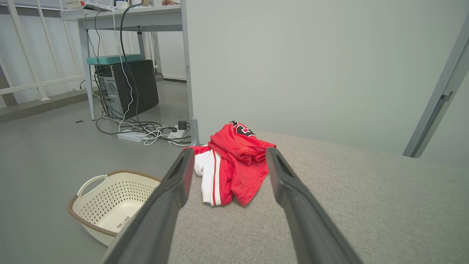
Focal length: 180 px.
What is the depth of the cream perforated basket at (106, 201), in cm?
61.9
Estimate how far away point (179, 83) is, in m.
3.146
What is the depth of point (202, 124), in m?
1.020
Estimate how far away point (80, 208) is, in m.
0.595
